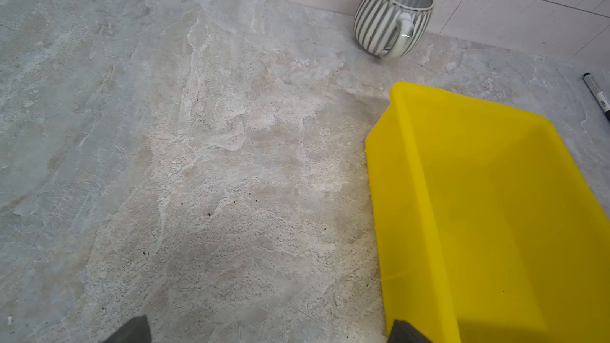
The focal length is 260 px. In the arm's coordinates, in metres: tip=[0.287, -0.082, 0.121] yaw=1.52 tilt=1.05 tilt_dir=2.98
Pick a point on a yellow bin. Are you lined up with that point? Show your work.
Yellow bin: pixel (510, 275)
Going straight down, the gripper lands at: (248, 330)
Offset right in the image ~ 0.253 m
Offset up in the image ~ 0.045 m
Image right, in the arm's axes = (cos(yaw), sin(yaw)) = (cos(1.52), sin(1.52)) = (0.051, 0.999)
Image up, in the arm's axes = (-sin(yaw), cos(yaw)) = (-0.999, 0.051)
Move = offset right * image right + offset up * image up = 0.253 * (0.051, 0.999) + 0.045 * (-0.999, 0.051) = (-0.032, 0.255) m
New position = tip + move = (0.287, -0.082) + (-0.032, 0.255) = (0.255, 0.173) m
Distance to move = sqrt((-0.032)**2 + 0.255**2) = 0.257 m
Lined up (within 0.02 m)? 0.257 >= 0.02, so no
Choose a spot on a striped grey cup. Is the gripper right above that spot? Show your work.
Striped grey cup: pixel (395, 7)
Going straight down, the gripper lands at: (248, 330)
Offset right in the image ~ 0.155 m
Offset up in the image ~ 0.323 m
Image right, in the arm's axes = (cos(yaw), sin(yaw)) = (cos(1.52), sin(1.52)) = (0.051, 0.999)
Image up, in the arm's axes = (-sin(yaw), cos(yaw)) = (-0.999, 0.051)
Move = offset right * image right + offset up * image up = 0.155 * (0.051, 0.999) + 0.323 * (-0.999, 0.051) = (-0.315, 0.171) m
New position = tip + move = (0.287, -0.082) + (-0.315, 0.171) = (-0.028, 0.089) m
Distance to move = sqrt((-0.315)**2 + 0.171**2) = 0.358 m
Lined up (within 0.02 m)? 0.358 >= 0.02, so no
